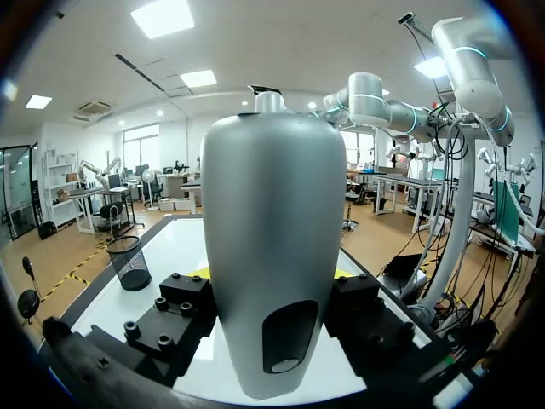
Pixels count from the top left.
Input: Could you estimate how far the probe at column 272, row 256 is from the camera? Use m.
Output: 0.06 m
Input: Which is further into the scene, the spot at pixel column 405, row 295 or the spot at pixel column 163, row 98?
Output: the spot at pixel column 163, row 98
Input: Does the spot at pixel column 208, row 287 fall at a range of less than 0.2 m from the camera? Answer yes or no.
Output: yes
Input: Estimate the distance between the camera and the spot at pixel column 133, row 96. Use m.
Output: 2.50 m
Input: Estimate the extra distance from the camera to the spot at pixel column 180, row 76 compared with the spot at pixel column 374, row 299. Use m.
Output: 2.24 m
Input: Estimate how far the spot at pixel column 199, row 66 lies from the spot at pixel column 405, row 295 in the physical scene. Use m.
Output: 3.52 m
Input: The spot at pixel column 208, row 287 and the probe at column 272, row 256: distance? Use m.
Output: 0.05 m
